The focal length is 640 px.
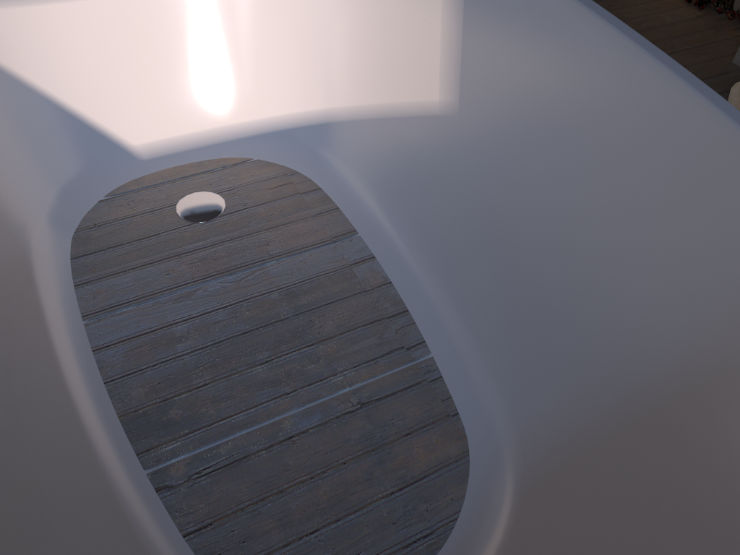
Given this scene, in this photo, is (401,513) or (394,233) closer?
(401,513)

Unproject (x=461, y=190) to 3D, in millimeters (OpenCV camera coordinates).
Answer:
(191, -182, 1337)

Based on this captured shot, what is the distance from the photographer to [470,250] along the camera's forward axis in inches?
52.1

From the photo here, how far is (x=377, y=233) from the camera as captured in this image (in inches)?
61.5

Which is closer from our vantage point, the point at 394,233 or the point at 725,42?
the point at 394,233

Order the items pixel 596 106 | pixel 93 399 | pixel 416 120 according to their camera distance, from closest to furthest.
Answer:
pixel 596 106, pixel 93 399, pixel 416 120

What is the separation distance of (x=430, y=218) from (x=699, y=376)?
0.72 m

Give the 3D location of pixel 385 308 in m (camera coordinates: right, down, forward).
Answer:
(0.03, 0.07, 1.42)

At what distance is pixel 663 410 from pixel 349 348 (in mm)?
645

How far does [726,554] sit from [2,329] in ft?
3.72

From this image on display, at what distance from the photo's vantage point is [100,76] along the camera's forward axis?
164cm

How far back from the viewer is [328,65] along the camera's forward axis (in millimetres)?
1667

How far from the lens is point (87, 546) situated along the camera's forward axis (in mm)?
888

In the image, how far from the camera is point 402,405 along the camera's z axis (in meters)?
1.25

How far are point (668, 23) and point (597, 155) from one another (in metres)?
1.85

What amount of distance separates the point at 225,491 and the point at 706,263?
84cm

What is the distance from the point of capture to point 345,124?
65.8 inches

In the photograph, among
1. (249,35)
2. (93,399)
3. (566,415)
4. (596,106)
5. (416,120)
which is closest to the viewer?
(596,106)

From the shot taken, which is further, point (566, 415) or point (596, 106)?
point (566, 415)

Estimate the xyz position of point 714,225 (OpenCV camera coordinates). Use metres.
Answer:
(0.44, -0.07, 0.82)

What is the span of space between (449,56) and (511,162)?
0.94 feet

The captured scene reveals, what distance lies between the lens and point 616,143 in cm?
97

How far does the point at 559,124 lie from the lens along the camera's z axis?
1.07m
